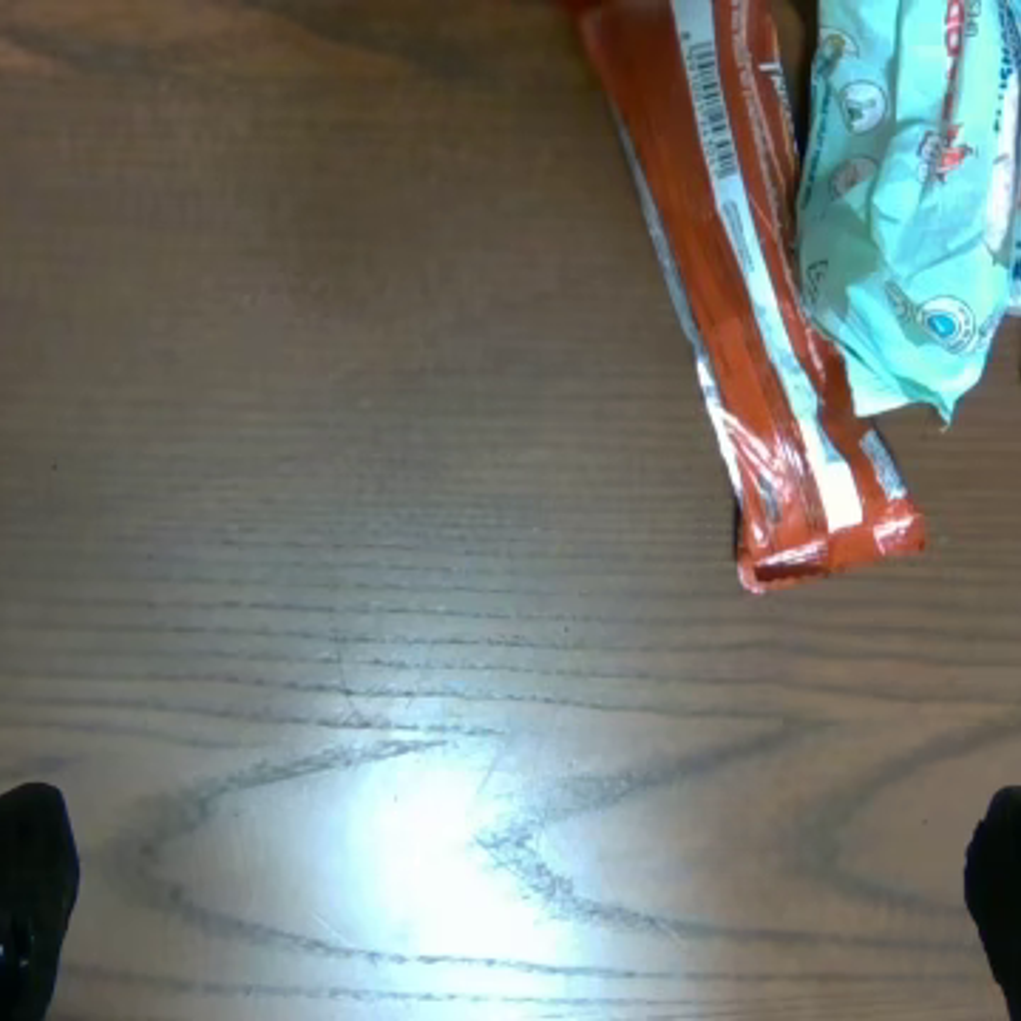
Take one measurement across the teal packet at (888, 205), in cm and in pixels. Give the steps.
Real size ≈ 4.8 cm
Opposite edges: (798, 202), (1013, 211)
Size in the image = √((1013 − 798)² + (211 − 202)²) = 215 px
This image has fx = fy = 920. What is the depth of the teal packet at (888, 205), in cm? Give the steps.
Distance from the camera = focal length × real size / size in the image = 920 × 4.8 / 215 = 20.5 cm
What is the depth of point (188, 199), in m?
0.23
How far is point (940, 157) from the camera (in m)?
0.21
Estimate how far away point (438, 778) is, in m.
0.27
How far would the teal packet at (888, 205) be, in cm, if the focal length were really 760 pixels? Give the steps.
Distance from the camera = focal length × real size / size in the image = 760 × 4.8 / 215 = 17.0 cm
